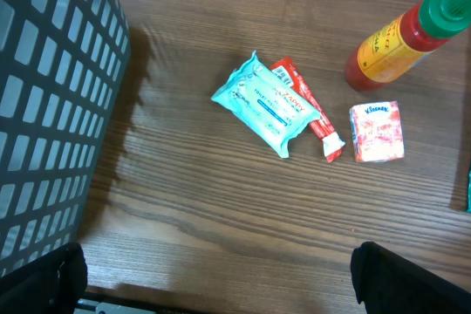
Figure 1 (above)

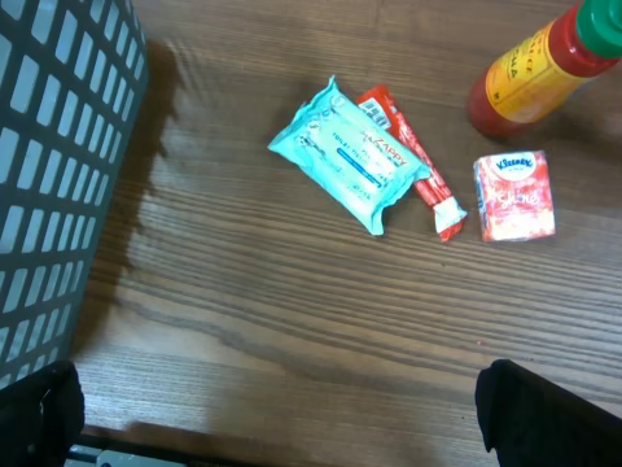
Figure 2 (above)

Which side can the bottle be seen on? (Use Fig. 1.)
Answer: right
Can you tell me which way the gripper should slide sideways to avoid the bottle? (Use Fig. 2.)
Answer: left
